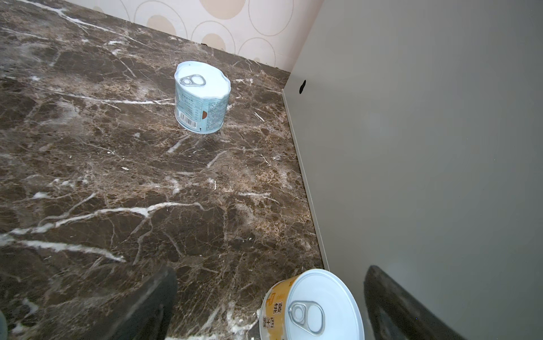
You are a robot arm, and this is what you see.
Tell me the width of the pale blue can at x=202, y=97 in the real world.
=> around 0.069 meters
